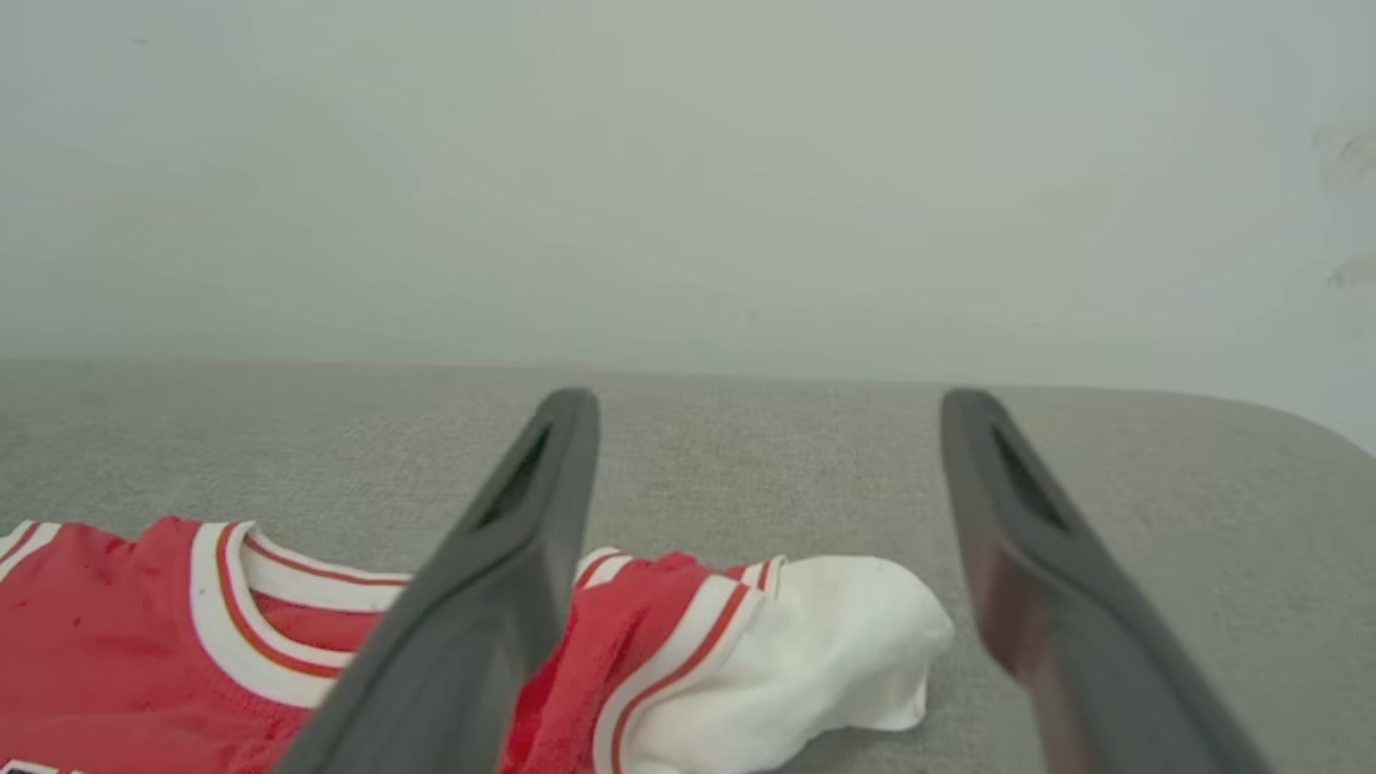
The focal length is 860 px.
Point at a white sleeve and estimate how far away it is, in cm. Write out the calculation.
Location: (843, 640)
Edges: (645, 771), (931, 594)
Span in pixels = √((931 - 645)² + (771 - 594)²) = 336 px
True span ≈ 9.4 cm
Distance = focal length · true span / span in pixels = 860 · 9.4 / 336 = 24.1 cm
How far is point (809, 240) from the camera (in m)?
0.618
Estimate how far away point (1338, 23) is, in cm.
54.8
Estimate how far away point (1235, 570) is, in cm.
34.4
